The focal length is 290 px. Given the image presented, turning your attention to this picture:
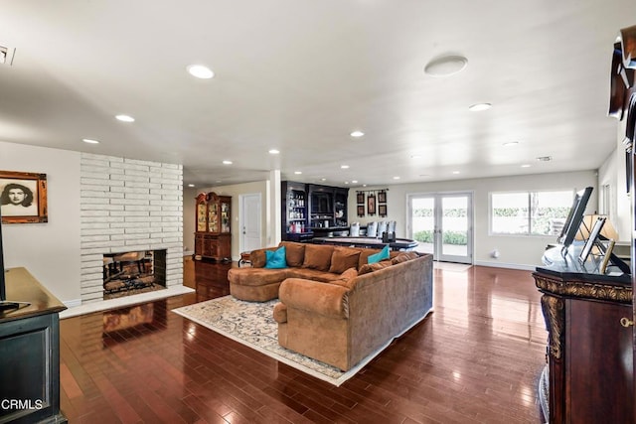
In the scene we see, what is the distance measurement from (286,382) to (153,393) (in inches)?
42.5

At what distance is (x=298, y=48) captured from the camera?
1.69 m

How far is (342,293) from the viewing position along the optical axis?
2.61 metres

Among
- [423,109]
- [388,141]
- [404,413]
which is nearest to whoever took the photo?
[404,413]

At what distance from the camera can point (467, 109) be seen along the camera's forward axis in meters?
2.71

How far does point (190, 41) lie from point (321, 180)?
696 centimetres

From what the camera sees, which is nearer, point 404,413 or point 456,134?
point 404,413

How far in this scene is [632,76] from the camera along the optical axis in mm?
909

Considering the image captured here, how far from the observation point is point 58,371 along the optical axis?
191 centimetres

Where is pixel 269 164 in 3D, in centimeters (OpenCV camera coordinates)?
(-95, -94, 566)

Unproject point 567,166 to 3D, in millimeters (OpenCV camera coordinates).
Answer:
(5280, -966, 6074)

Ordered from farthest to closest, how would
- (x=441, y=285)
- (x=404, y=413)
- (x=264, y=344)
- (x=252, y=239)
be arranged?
1. (x=252, y=239)
2. (x=441, y=285)
3. (x=264, y=344)
4. (x=404, y=413)

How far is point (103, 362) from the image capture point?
111 inches

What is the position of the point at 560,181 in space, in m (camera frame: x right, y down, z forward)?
(5.93, -0.75, 7.02)

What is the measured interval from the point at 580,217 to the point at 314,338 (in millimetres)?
2438

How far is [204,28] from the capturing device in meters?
1.51

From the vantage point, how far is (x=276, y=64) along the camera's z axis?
6.15 feet

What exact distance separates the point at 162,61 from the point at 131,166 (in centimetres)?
409

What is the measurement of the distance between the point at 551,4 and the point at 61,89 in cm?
324

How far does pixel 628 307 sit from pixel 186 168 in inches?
260

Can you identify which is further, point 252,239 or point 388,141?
point 252,239

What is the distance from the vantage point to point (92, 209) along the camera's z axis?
4730 mm
